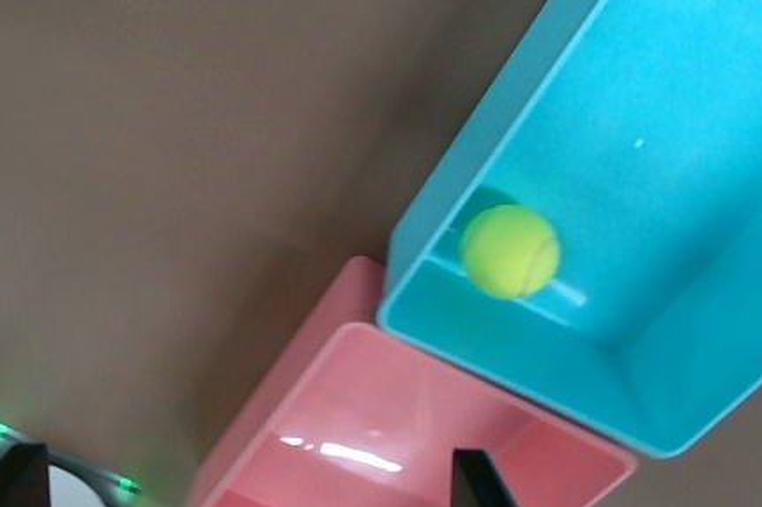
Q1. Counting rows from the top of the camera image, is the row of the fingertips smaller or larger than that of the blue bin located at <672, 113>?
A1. larger

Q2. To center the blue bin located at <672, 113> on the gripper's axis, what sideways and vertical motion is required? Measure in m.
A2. right 0.259 meters, up 0.093 meters

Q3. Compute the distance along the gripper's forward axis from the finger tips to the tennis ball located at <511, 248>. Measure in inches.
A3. around 11.1 inches

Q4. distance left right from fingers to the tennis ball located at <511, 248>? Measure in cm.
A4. right 15.0 centimeters

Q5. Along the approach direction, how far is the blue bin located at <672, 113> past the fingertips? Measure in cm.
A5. around 29.5 centimeters

